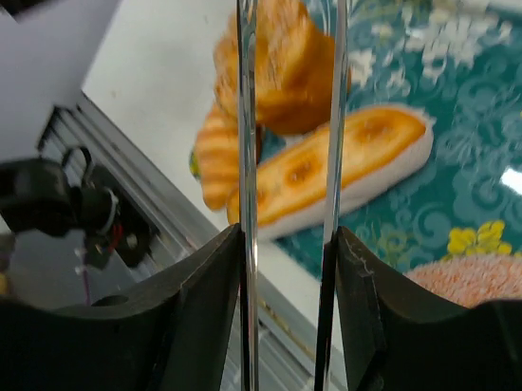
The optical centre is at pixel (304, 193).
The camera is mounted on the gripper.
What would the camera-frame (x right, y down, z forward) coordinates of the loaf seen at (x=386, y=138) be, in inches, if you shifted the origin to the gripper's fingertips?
[2.7, -2.3, 5.3]
